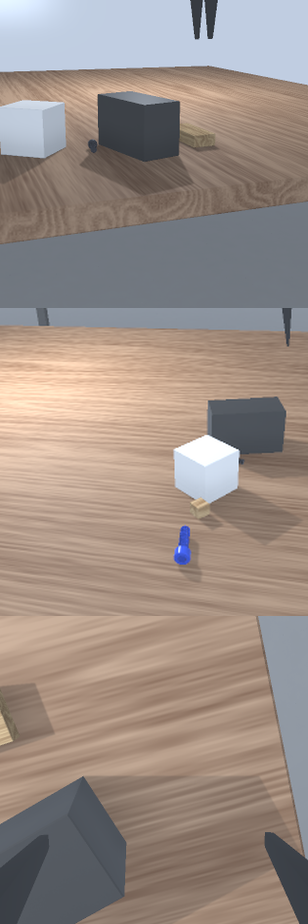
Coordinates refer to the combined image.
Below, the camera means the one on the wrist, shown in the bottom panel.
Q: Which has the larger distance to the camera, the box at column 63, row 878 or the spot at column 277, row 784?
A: The spot at column 277, row 784 sits farther back.
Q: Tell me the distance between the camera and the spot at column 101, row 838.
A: I'd estimate 25.0 cm.
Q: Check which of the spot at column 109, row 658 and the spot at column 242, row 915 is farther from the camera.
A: The spot at column 242, row 915 is further away.
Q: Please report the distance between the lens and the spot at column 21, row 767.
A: About 28.4 cm from the camera.
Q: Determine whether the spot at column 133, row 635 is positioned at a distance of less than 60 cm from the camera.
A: yes
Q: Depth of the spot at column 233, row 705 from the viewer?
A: Depth: 28.0 cm.
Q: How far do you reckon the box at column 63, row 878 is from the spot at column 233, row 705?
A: The distance is about 14.7 cm.
